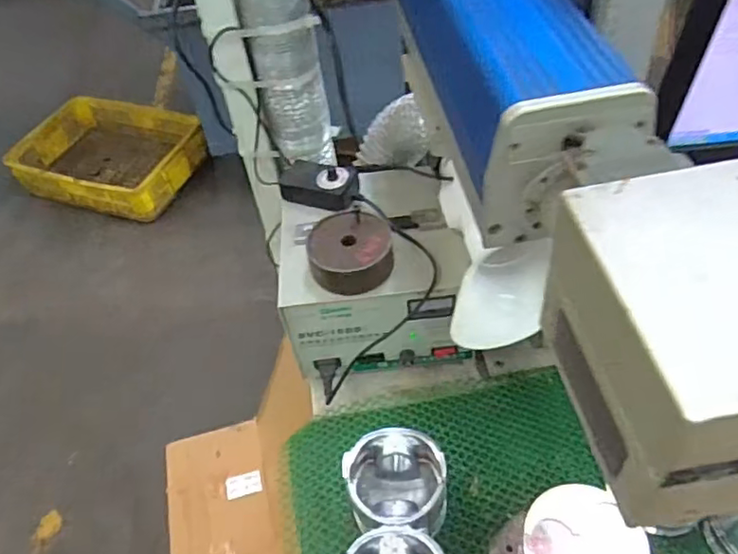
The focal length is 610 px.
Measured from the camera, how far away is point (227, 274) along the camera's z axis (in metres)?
2.13

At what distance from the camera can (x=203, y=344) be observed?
1.97 meters

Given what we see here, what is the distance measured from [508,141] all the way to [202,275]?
1891mm

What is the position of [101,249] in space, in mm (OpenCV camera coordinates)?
(-917, -96, 2096)

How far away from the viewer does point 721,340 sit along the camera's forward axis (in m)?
0.21

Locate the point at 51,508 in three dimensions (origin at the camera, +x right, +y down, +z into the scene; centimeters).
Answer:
(-78.5, 57.3, 151.1)

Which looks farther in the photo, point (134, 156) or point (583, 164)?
point (134, 156)

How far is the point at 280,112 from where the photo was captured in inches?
29.43

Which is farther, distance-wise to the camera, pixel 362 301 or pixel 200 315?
pixel 200 315

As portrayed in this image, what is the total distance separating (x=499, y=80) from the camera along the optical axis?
34.9 centimetres

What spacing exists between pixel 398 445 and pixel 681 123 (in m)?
0.38

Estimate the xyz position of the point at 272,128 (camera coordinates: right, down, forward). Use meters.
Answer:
(-0.121, -0.186, 0.765)

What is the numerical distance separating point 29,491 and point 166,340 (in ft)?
1.85

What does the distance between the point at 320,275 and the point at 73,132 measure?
224.7 centimetres

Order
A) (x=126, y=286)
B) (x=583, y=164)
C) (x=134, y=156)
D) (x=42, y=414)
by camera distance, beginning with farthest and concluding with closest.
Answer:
(x=134, y=156) > (x=126, y=286) > (x=42, y=414) > (x=583, y=164)

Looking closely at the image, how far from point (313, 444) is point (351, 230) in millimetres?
239

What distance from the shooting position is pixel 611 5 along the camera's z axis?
1.410 ft

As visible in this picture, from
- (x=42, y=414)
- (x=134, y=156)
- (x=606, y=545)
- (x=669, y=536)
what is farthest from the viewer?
(x=134, y=156)

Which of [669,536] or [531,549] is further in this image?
[669,536]

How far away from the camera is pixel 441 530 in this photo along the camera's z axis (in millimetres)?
589

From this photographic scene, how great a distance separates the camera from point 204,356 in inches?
76.76

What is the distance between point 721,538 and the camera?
1.791 ft

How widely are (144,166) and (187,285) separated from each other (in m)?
0.61
